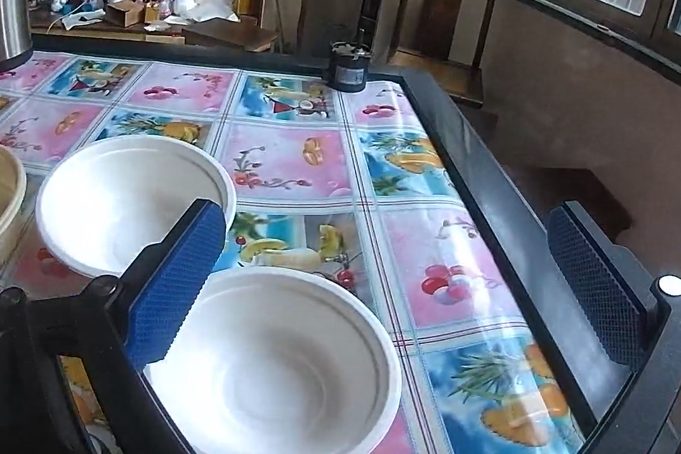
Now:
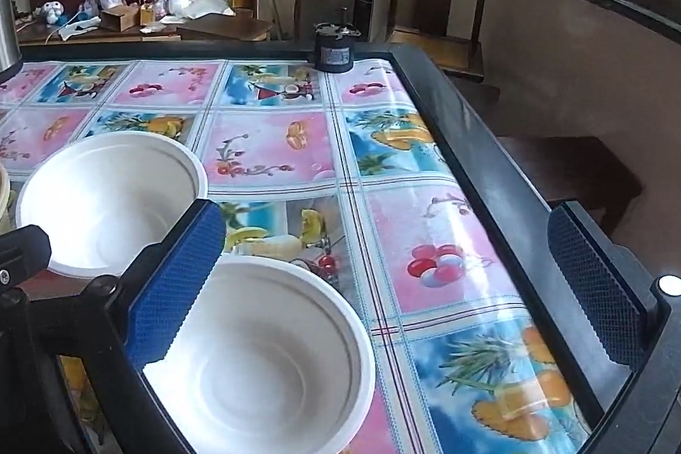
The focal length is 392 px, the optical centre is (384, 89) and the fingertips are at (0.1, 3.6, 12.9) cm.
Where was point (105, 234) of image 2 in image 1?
[123, 236]
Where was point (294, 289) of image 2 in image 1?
[320, 300]
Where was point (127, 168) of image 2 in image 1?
[149, 172]
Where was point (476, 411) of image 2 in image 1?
[485, 418]
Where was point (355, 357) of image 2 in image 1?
[383, 367]
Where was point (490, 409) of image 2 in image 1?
[498, 417]
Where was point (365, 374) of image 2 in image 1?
[393, 383]
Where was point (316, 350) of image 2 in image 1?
[340, 359]
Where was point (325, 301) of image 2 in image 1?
[353, 313]
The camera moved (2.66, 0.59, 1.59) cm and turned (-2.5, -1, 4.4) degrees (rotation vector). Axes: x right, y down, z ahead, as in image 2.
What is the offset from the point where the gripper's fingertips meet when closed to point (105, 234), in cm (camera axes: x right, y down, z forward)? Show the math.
Match in image 1: (123, 236)
Lens distortion: too large to triangulate
Estimated depth ≈ 23.0 cm
Right of the camera ≈ -21.5 cm
Down from the camera ≈ 11.2 cm
From the fingertips = (right, down, depth) − fingertips = (-21.5, 11.2, 23.0) − (0.1, 3.6, 12.9) = (-21.6, 7.6, 10.1) cm
Between the fingers? no
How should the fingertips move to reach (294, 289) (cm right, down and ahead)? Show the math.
Match in image 1: (320, 300)
Lens distortion: too large to triangulate
Estimated depth ≈ 19.2 cm
Right of the camera ≈ -5.0 cm
Down from the camera ≈ 11.0 cm
From the fingertips = (right, down, depth) − fingertips = (-5.0, 11.0, 19.2) − (0.1, 3.6, 12.9) = (-5.1, 7.4, 6.3) cm
Between the fingers? no
